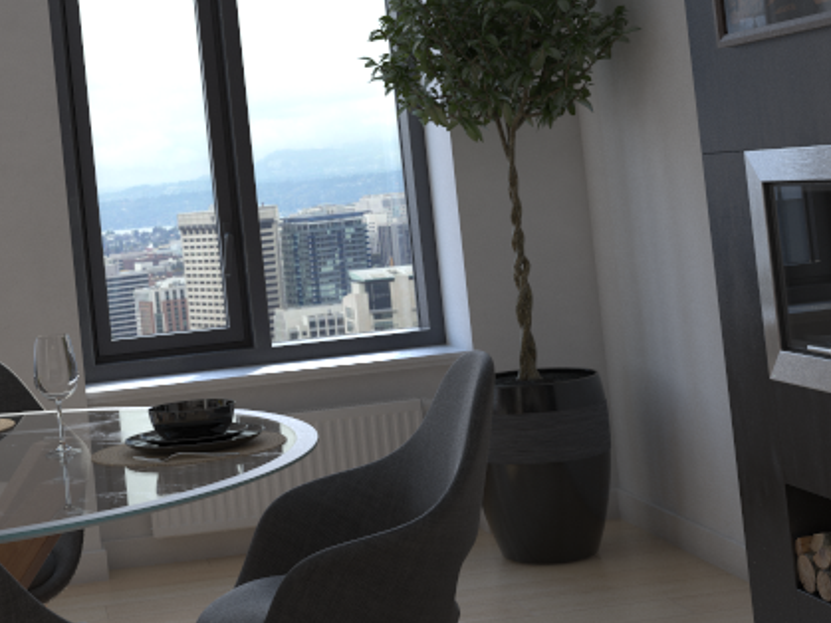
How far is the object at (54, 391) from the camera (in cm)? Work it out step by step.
Edge pixels: (54, 334), (62, 449)
Actual size ≈ 21.6 cm
Apparent size = √((62 − 54)² + (449 − 334)²) = 115 px
Focal length ≈ 1760 px
Depth = focal length × actual size ÷ apparent size = 1760 × 21.6 ÷ 115 = 330.6 cm
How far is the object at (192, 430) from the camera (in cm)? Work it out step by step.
Edge pixels: (123, 441), (261, 428)
Actual size ≈ 25.4 cm
Apparent size = √((261 − 123)² + (441 − 428)²) = 139 px
Depth = focal length × actual size ÷ apparent size = 1760 × 25.4 ÷ 139 = 321.6 cm
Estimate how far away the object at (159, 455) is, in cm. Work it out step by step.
Edge pixels: (93, 461), (284, 436)
Actual size ≈ 35.2 cm
Apparent size = √((284 − 93)² + (461 − 436)²) = 193 px
Depth = focal length × actual size ÷ apparent size = 1760 × 35.2 ÷ 193 = 321.0 cm
